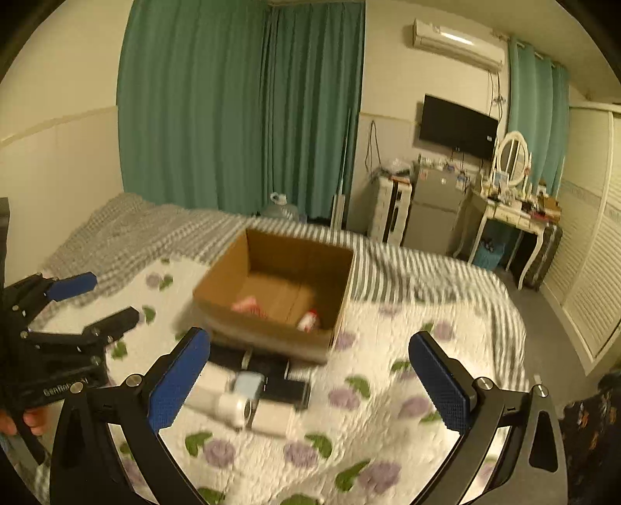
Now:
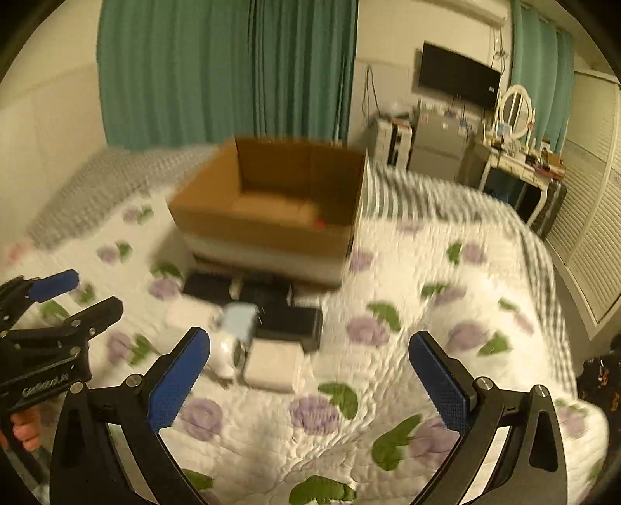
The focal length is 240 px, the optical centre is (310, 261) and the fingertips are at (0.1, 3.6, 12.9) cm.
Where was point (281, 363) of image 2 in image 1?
[278, 418]
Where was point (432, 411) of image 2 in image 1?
[378, 457]
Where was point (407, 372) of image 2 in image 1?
[369, 429]
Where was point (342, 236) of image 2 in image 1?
[325, 336]
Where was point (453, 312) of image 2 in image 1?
[411, 386]
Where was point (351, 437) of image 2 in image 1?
[324, 470]
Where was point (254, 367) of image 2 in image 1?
[258, 420]
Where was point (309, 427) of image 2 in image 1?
[296, 462]
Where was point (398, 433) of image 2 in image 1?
[353, 470]
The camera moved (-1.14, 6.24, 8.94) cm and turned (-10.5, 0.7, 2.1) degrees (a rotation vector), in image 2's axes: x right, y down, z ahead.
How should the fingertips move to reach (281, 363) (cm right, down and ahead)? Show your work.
In image 1: (278, 418)
Lens distortion: too large to triangulate
Estimated depth ≈ 21.7 cm
Right of the camera ≈ -2.8 cm
Down from the camera ≈ 9.9 cm
Offset = (right, down, depth) - fingertips = (-2.8, 9.9, 21.7) - (0.1, 3.6, 12.9) = (-2.9, 6.3, 8.8) cm
Would closing now pinch that exact spot? no
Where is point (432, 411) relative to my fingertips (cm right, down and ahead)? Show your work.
In image 1: (378, 457)
Lens distortion: large, but it has little effect on this depth
With the camera's turn undone = (378, 457) rotated by (10.5, -0.7, -2.1) degrees = (373, 390)
Disparity in x = 373 - 432 = -59 px
Pixels from centre = 373 - 310 = 63 px
Depth = (focal length · move right - pixels from centre · move ahead) / disparity = (240 · (-1.14) - 63 · 8.94) / (-59) = (-273.6 - 563.22) / (-59) = -836.82 / (-59) = 14.2 cm
Right of the camera ≈ 9.6 cm
Down from the camera ≈ 11.8 cm
Offset = (right, down, depth) - fingertips = (9.6, 11.8, 14.2) - (0.1, 3.6, 12.9) = (9.5, 8.2, 1.3) cm
Would closing now pinch that exact spot? no
